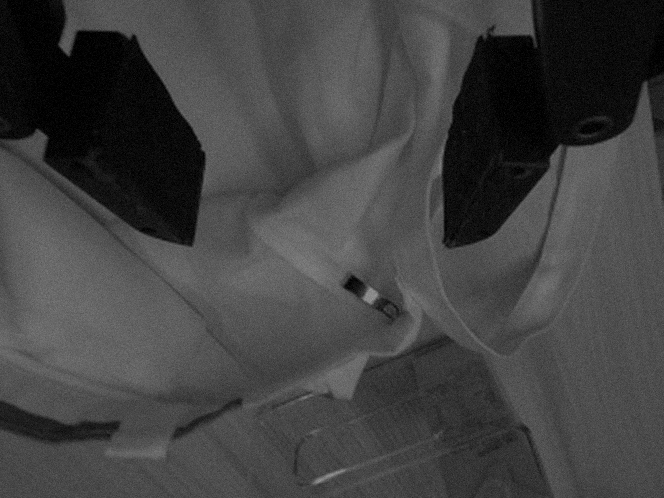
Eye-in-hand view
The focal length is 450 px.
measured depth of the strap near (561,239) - 9.4 in.
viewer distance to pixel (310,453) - 12.6 in.
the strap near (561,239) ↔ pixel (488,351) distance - 3.2 in.
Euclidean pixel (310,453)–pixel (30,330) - 7.6 in.
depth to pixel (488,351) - 8.1 in.
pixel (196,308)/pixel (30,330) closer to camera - Pixel (30,330).
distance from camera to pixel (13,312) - 8.1 in.
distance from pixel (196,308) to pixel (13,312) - 3.1 in.
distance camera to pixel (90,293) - 8.4 in.
